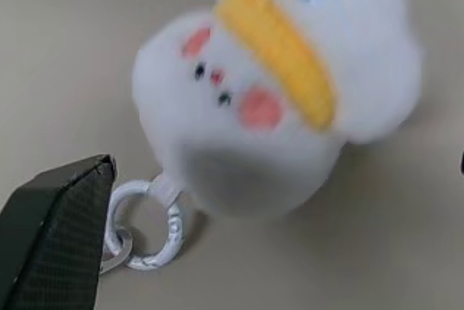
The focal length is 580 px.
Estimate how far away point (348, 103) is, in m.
0.12
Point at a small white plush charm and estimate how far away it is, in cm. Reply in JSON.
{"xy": [269, 75], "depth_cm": 12.1}
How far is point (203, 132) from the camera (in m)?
0.13
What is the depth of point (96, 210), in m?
0.10
